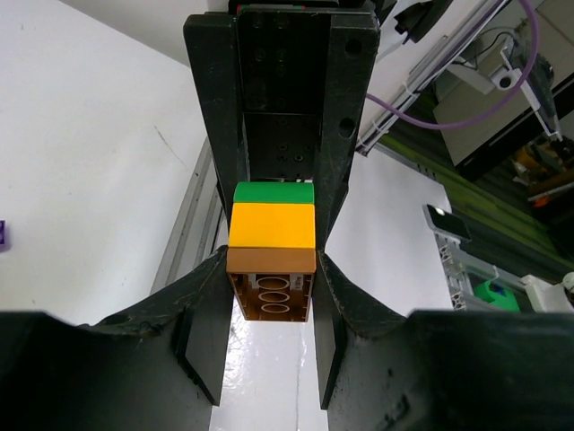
distance from camera to the yellow brick: 13.4 centimetres
the brown-orange brick camera depth: 13.8 centimetres
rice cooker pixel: not found
the spot at (543, 236) to the spot at (432, 118) straight line: 170.6 centimetres
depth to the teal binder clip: no teal binder clip in view
